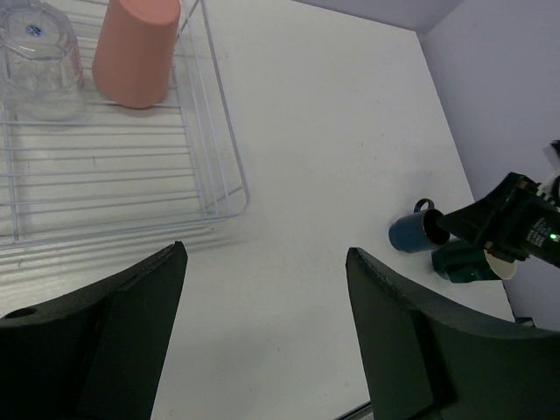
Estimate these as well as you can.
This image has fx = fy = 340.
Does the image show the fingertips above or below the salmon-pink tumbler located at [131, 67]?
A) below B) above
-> A
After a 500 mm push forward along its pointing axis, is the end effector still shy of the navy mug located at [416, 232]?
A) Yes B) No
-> B
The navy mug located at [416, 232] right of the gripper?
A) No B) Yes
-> B
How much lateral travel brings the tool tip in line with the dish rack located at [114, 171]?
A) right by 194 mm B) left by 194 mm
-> B
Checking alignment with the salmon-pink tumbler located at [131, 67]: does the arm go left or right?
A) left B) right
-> A
